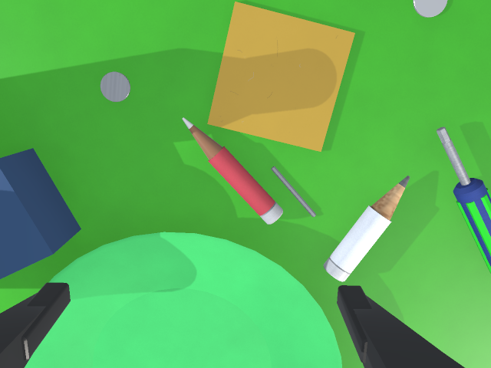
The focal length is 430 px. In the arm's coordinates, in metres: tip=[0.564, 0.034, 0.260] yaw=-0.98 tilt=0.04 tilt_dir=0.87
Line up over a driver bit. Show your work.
Driver bit: at (293, 192)
Where the gripper would land: (226, 178)
Error right in the picture ≈ 0.049 m
Error up in the picture ≈ -0.008 m
Picture right, in the arm's axes = (cos(yaw), sin(yaw)) = (cos(-0.98), sin(-0.98)) = (0.557, -0.830)
Picture up, in the arm's axes = (-sin(yaw), cos(yaw)) = (0.830, 0.557)
Move = error right * picture right + error up * picture up = 0.049 * (0.557, -0.830) + (-0.008) * (0.830, 0.557) = (0.021, -0.045) m
Goal = tip + move = (0.564, 0.034) + (0.021, -0.045) = (0.585, -0.011) m
Distance to move = sqrt(0.021^2 + (-0.045)^2) = 0.050 m
Lined up before the move (within 0.02 m)? 0.050 >= 0.02, so no
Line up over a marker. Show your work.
Marker: at (237, 176)
Where the gripper would land: (226, 178)
Error right in the picture ≈ 0.009 m
Error up in the picture ≈ 0.005 m
Picture right, in the arm's axes = (cos(yaw), sin(yaw)) = (cos(-0.98), sin(-0.98)) = (0.557, -0.830)
Picture up, in the arm's axes = (-sin(yaw), cos(yaw)) = (0.830, 0.557)
Move = error right * picture right + error up * picture up = 0.009 * (0.557, -0.830) + 0.005 * (0.830, 0.557) = (0.009, -0.005) m
Goal = tip + move = (0.564, 0.034) + (0.009, -0.005) = (0.573, 0.029) m
Distance to move = sqrt(0.009^2 + (-0.005)^2) = 0.010 m
Lined up before the move (within 0.02 m)? 0.010 < 0.02, so yes
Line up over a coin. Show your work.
Coin: at (115, 87)
Where the gripper would land: (226, 178)
Error right in the picture ≈ -0.074 m
Error up in the picture ≈ 0.063 m
Picture right, in the arm's axes = (cos(yaw), sin(yaw)) = (cos(-0.98), sin(-0.98)) = (0.557, -0.830)
Picture up, in the arm's axes = (-sin(yaw), cos(yaw)) = (0.830, 0.557)
Move = error right * picture right + error up * picture up = -0.074 * (0.557, -0.830) + 0.063 * (0.830, 0.557) = (0.011, 0.097) m
Goal = tip + move = (0.564, 0.034) + (0.011, 0.097) = (0.575, 0.131) m
Distance to move = sqrt(0.011^2 + 0.097^2) = 0.098 m
Lined up before the move (within 0.02 m)? 0.098 >= 0.02, so no
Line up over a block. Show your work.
Block: at (30, 213)
Where the gripper would land: (226, 178)
Error right in the picture ≈ -0.117 m
Error up in the picture ≈ -0.013 m
Picture right, in the arm's axes = (cos(yaw), sin(yaw)) = (cos(-0.98), sin(-0.98)) = (0.557, -0.830)
Picture up, in the arm's axes = (-sin(yaw), cos(yaw)) = (0.830, 0.557)
Move = error right * picture right + error up * picture up = -0.117 * (0.557, -0.830) + (-0.013) * (0.830, 0.557) = (-0.076, 0.090) m
Goal = tip + move = (0.564, 0.034) + (-0.076, 0.090) = (0.488, 0.124) m
Distance to move = sqrt((-0.076)^2 + 0.090^2) = 0.118 m
Lined up before the move (within 0.02 m)? 0.118 >= 0.02, so no
